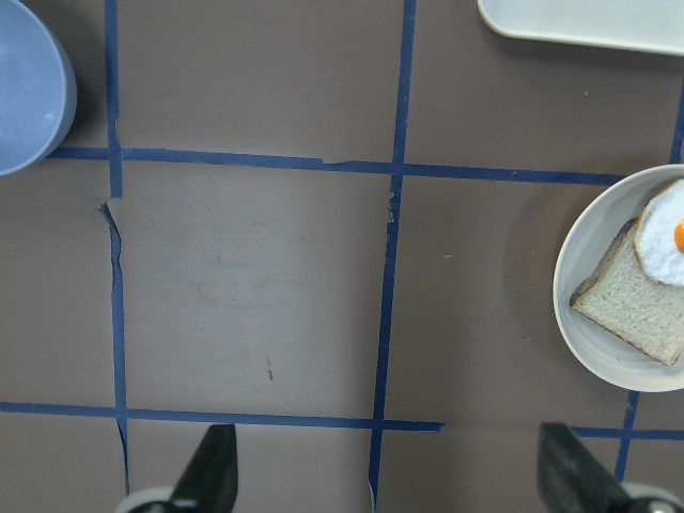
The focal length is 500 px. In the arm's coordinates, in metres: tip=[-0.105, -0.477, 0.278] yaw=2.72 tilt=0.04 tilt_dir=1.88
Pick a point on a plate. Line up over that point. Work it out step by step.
Plate: pixel (604, 353)
Going straight down, the gripper lands at: (353, 278)
Gap right in the picture: about 0.228 m
Gap up in the picture: about -0.074 m
Picture right, in the arm's axes = (cos(yaw), sin(yaw)) = (cos(2.72), sin(2.72)) = (-0.912, 0.409)
Picture up, in the arm's axes = (-sin(yaw), cos(yaw)) = (-0.409, -0.912)
Move = gap right * picture right + gap up * picture up = 0.228 * (-0.912, 0.409) + (-0.074) * (-0.409, -0.912) = (-0.178, 0.161) m
New position = tip + move = (-0.105, -0.477) + (-0.178, 0.161) = (-0.283, -0.316) m
Length of the move = sqrt((-0.178)^2 + 0.161^2) = 0.240 m
Already lined up (within 0.02 m)? 0.240 >= 0.02, so no
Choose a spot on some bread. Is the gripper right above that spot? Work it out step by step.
Bread: pixel (639, 309)
Going straight down, the gripper lands at: (353, 278)
Gap right in the picture: about 0.251 m
Gap up in the picture: about -0.031 m
Picture right, in the arm's axes = (cos(yaw), sin(yaw)) = (cos(2.72), sin(2.72)) = (-0.912, 0.409)
Picture up, in the arm's axes = (-sin(yaw), cos(yaw)) = (-0.409, -0.912)
Move = gap right * picture right + gap up * picture up = 0.251 * (-0.912, 0.409) + (-0.031) * (-0.409, -0.912) = (-0.216, 0.131) m
New position = tip + move = (-0.105, -0.477) + (-0.216, 0.131) = (-0.321, -0.346) m
Length of the move = sqrt((-0.216)^2 + 0.131^2) = 0.253 m
Lined up (within 0.02 m)? 0.253 >= 0.02, so no
